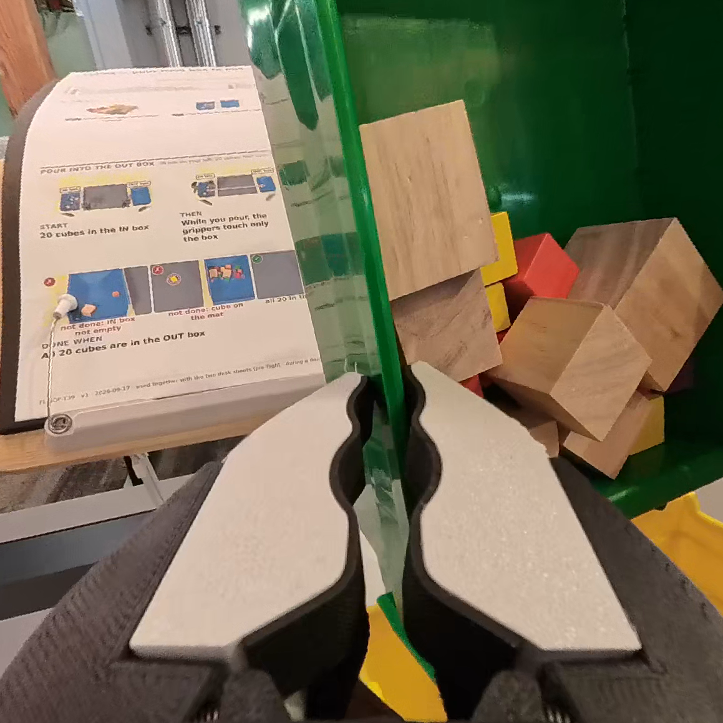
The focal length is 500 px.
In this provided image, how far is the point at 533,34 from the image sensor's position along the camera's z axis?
231 millimetres

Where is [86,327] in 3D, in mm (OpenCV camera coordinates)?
(-168, -18, 324)

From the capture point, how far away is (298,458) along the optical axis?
0.094 metres

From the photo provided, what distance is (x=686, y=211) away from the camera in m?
0.236

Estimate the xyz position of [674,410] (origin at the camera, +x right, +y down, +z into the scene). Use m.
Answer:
(0.161, 0.027, 0.248)

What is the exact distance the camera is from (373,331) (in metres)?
0.121

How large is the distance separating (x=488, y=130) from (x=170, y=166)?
0.849 ft

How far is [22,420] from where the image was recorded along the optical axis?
11.45 inches

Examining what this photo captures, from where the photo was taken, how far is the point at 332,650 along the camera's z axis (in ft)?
0.225

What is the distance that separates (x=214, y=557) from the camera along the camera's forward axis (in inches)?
2.89

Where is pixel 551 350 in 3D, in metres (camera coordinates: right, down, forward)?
(0.070, -0.002, 0.181)

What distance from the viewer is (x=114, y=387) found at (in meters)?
0.303

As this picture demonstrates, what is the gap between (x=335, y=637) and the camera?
0.223 ft
